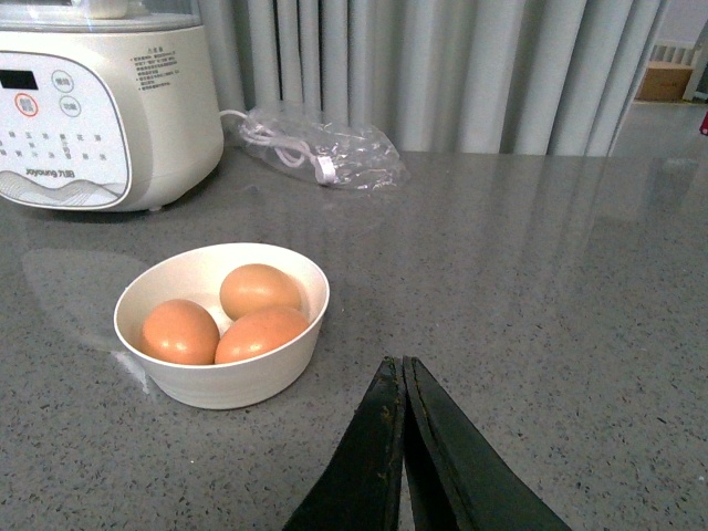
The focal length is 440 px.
In camera coordinates, the white egg cooker has a depth of 36.2cm.
To fit around the white bowl, the fingers should spread 10.6cm.
The range from the camera to the white bowl is 29.0cm.
